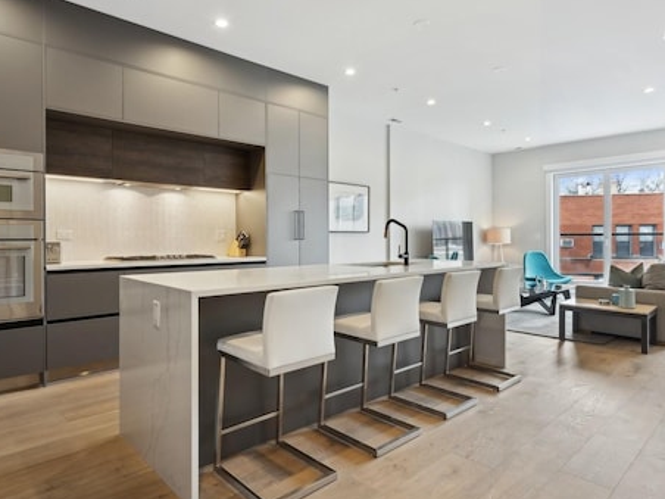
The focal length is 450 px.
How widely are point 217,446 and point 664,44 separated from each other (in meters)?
5.14

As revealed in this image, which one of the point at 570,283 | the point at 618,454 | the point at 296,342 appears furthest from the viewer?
the point at 570,283

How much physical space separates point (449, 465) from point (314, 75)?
13.9 feet

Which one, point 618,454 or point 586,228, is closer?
point 618,454

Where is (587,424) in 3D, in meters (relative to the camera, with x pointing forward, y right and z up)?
(2.79, 1.53, -1.06)

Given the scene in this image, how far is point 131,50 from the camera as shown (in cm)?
379

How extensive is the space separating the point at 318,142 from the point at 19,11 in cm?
305

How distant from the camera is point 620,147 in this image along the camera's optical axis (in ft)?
26.8

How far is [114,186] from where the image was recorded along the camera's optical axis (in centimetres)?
422

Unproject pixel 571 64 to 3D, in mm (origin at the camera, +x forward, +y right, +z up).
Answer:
(4846, 2457, 1912)

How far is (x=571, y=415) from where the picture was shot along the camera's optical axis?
115 inches

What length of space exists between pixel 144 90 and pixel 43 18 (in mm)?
848

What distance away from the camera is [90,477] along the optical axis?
207cm

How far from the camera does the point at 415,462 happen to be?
90.1 inches

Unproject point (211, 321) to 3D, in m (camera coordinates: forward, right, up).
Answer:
(2.23, -0.61, -0.36)

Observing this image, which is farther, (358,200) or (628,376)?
(358,200)

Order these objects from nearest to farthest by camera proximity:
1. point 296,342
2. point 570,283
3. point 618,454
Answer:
1. point 296,342
2. point 618,454
3. point 570,283

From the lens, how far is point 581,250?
8924mm

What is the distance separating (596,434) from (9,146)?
4.24 m

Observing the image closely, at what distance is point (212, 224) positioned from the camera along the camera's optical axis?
496 centimetres

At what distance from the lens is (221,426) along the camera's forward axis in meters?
2.19

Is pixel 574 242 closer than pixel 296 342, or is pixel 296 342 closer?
pixel 296 342

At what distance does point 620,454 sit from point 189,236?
158 inches
